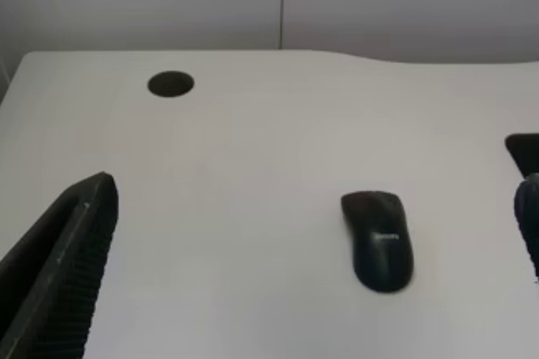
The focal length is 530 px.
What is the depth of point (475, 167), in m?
0.593
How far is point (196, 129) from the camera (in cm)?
61.8
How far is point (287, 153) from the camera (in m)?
0.596
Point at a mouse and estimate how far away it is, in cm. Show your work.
Pixel: (374, 213)
Edge pixels: (352, 246), (407, 236)
Span in the image = sqrt((407 - 352)^2 + (246 - 236)^2) = 56 px
Actual span: about 4.9 cm
Distance from the camera = focal length * actual span / span in the image = 530 * 4.9 / 56 = 46.4 cm
